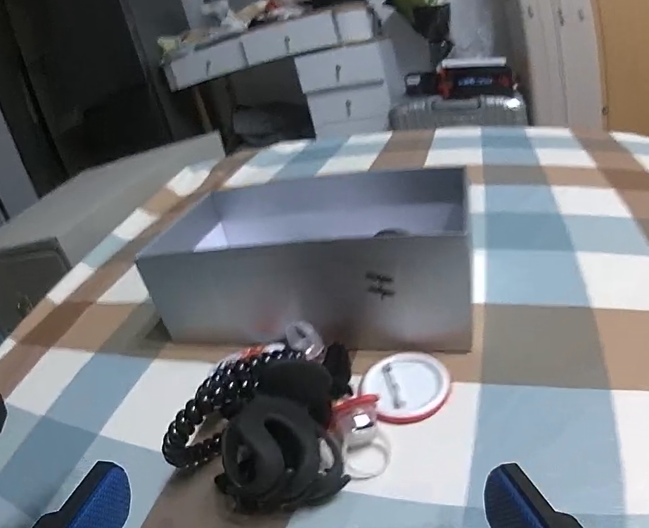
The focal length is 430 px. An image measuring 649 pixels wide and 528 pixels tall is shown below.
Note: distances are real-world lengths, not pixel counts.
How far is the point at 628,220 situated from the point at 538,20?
1.35 metres

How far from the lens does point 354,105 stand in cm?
165.8

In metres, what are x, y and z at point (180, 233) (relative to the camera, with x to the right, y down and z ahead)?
(-0.093, -0.022, 0.272)

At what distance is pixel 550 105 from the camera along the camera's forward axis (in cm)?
135.4

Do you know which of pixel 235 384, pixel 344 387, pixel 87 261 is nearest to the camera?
pixel 235 384

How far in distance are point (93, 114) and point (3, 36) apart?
95.9 centimetres

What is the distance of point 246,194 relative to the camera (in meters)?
0.30

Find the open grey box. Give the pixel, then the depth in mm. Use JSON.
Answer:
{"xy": [320, 282], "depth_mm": 203}

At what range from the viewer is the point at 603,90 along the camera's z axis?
1644 mm

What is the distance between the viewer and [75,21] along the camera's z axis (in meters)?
1.67

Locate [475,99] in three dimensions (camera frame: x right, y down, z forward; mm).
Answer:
(485, -549, 1285)

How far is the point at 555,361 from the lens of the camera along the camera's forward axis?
0.18 m

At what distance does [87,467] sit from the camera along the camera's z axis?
0.18 metres

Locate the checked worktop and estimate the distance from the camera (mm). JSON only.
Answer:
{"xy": [615, 346], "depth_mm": 179}

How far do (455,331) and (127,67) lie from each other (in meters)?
2.08

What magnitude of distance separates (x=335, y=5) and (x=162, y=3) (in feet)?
3.15

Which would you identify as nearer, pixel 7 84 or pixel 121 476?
pixel 121 476

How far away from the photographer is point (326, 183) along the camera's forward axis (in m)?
0.28

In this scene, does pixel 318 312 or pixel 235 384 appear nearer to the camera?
pixel 235 384
